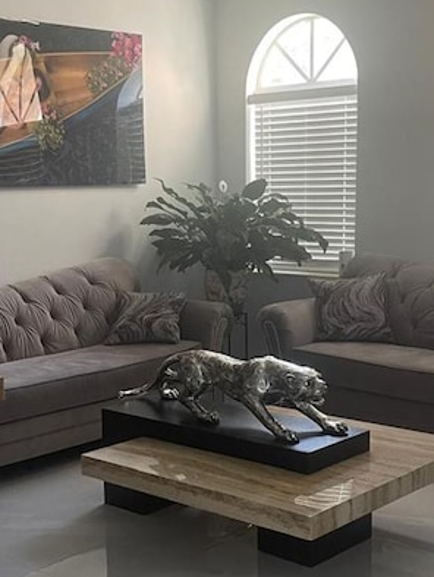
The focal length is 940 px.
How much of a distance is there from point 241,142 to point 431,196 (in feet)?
4.91

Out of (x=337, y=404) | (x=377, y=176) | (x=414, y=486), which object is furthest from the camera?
(x=377, y=176)

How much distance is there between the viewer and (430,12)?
213 inches

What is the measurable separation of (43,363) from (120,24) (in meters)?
2.35

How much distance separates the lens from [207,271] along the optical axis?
236 inches

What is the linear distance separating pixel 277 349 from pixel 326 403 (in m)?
0.43

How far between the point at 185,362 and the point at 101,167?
245 cm

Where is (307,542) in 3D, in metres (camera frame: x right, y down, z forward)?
(0.31, 0.88, 3.23)

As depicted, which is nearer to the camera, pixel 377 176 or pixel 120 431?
pixel 120 431

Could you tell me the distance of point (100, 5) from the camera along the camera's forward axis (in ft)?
18.7

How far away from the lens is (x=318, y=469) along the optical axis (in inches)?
126

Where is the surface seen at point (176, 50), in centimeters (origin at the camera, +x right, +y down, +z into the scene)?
(-27, -154, 623)

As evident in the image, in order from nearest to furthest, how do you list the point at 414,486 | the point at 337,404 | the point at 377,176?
1. the point at 414,486
2. the point at 337,404
3. the point at 377,176

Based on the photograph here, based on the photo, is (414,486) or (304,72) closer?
(414,486)

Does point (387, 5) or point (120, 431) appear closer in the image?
point (120, 431)

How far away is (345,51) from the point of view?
5.92m

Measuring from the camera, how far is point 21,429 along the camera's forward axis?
13.6 feet

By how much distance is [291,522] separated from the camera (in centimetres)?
283

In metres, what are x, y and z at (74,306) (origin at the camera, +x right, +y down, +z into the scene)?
(-0.80, 0.10, 5.25)

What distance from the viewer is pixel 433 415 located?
175 inches

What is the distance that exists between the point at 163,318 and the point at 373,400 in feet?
4.02

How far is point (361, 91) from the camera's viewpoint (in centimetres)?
574

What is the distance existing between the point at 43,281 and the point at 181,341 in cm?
86
